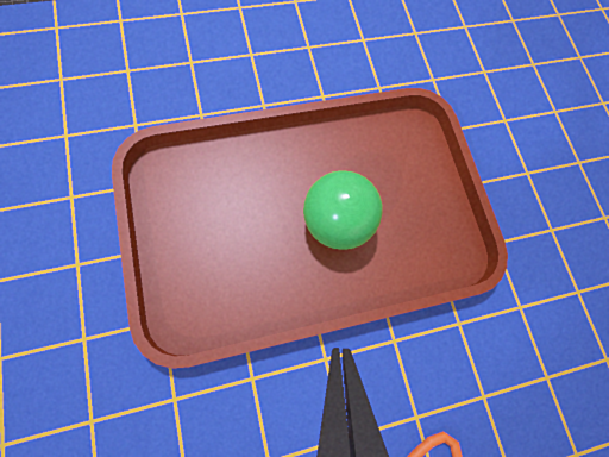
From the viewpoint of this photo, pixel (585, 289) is 235 millimetres away.
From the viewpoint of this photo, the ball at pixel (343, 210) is 186 millimetres away.
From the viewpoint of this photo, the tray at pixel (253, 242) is 220 millimetres away.
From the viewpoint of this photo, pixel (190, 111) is 243 millimetres away.
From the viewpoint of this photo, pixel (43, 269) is 207 millimetres away.
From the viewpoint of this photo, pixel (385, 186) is 238 millimetres away.
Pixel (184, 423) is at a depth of 193 millimetres.
